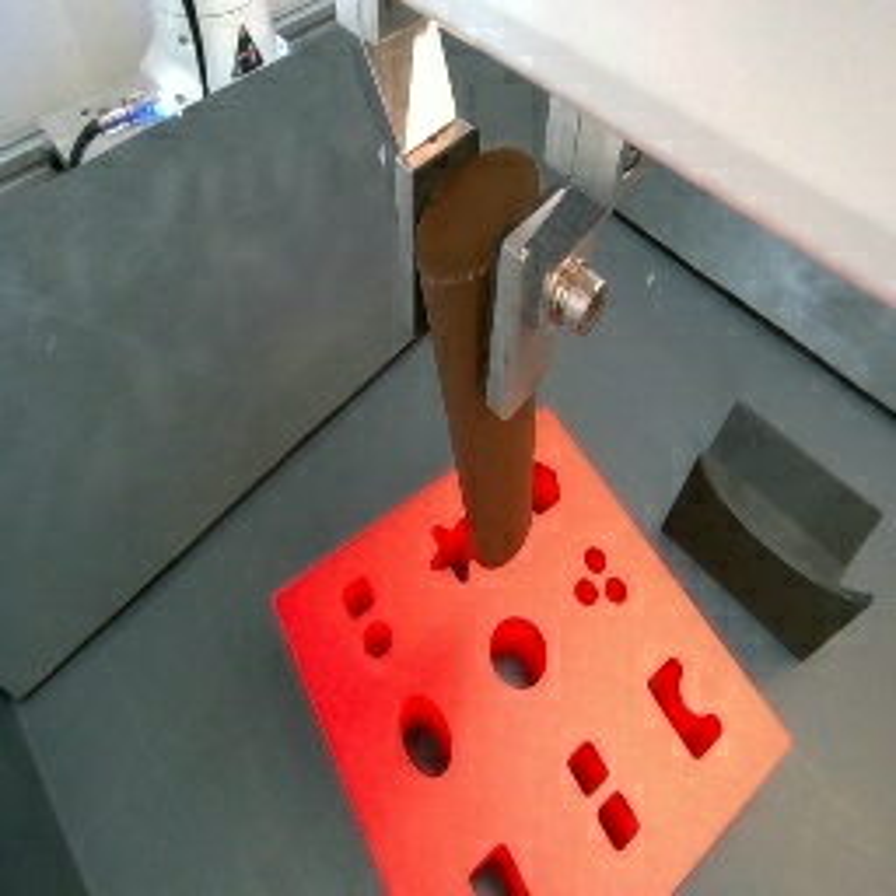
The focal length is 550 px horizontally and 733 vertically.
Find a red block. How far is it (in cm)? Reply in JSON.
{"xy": [523, 726], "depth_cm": 32.2}
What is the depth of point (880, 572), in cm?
42.7
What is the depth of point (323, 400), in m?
0.472
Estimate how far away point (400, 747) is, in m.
0.315
